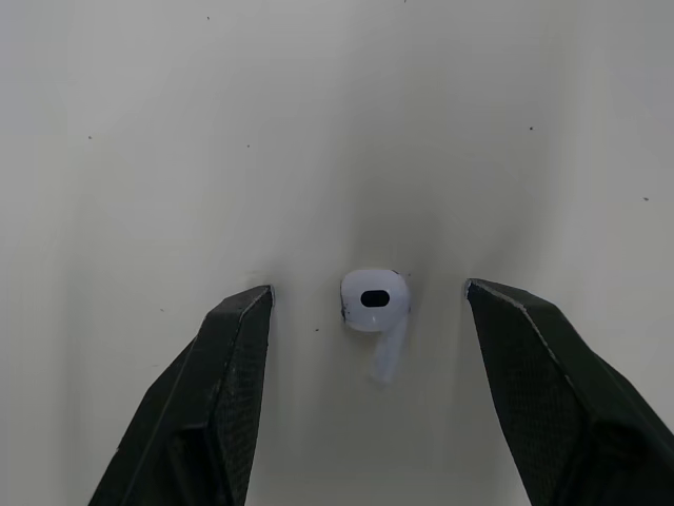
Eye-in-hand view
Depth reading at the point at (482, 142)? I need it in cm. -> roughly 9.8 cm
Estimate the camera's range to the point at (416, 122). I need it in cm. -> roughly 9.6 cm
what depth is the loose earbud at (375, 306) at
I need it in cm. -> roughly 10.1 cm
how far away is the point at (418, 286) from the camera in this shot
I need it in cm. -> roughly 10.3 cm
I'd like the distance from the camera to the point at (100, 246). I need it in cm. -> roughly 10.2 cm
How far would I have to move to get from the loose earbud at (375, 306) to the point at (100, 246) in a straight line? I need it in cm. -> roughly 7.0 cm
